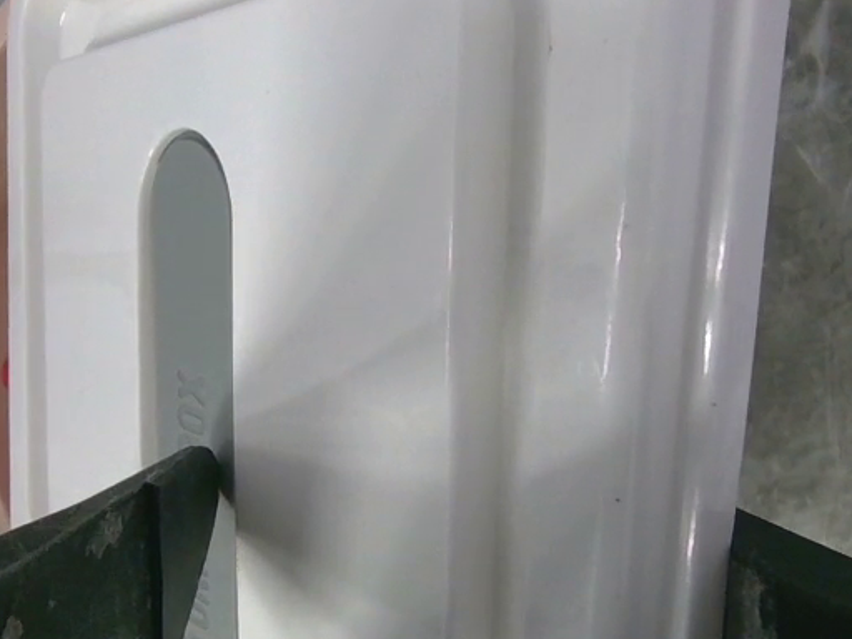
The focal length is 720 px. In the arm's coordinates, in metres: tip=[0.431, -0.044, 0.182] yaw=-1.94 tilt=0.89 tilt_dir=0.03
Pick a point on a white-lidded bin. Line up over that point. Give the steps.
White-lidded bin: at (386, 198)
Spot straight below the gripper: (414, 468)
Gap right in the image ≈ 0.008 m, after correcting for the viewing angle (in raw pixels, the point is left of the landing spot)
Gap up in the image ≈ 0.050 m
Image right, in the arm's axes = (cos(yaw), sin(yaw)) = (cos(-1.94), sin(-1.94)) = (-0.361, -0.933)
Image up, in the arm's axes = (-sin(yaw), cos(yaw)) = (0.933, -0.361)
Move = gap right × image right + gap up × image up = 0.008 × (-0.361, -0.933) + 0.050 × (0.933, -0.361) = (0.044, -0.026) m
Goal = tip + move = (0.431, -0.044) + (0.044, -0.026) = (0.475, -0.070) m
Length of the move = √(0.044² + (-0.026)²) = 0.051 m
Lined up before moving (within 0.02 m)? 0.051 ≥ 0.02, so no
